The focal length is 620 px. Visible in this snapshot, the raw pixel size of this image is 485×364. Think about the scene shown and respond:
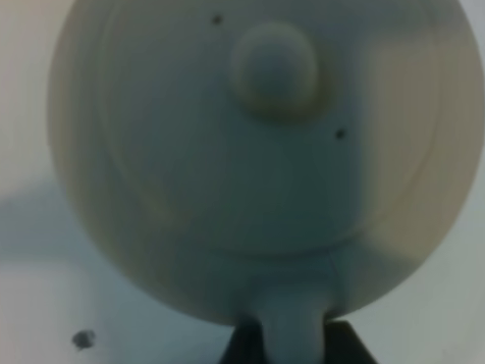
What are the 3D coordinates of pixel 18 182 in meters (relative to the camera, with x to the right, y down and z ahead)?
(-0.079, 0.000, 0.224)

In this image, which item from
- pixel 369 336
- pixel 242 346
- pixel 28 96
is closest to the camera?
pixel 242 346

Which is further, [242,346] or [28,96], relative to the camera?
[28,96]

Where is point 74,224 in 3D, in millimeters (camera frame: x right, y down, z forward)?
(-62, 16, 234)

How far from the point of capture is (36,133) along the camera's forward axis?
0.226 metres

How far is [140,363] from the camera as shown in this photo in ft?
0.820

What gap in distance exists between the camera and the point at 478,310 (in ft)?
1.112

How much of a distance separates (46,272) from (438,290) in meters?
0.199

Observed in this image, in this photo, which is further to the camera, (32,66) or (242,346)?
(32,66)

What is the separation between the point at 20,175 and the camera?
22.4 centimetres

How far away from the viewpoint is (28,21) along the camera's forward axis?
22.3 centimetres

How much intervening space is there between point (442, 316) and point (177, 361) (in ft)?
0.493

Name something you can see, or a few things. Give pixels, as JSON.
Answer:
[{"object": "brown teapot", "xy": [263, 133]}]

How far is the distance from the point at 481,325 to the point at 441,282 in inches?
1.68

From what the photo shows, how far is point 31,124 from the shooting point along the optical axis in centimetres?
22.5

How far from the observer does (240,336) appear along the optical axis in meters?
0.109

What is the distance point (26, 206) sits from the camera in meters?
0.225

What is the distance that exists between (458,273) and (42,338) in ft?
0.697
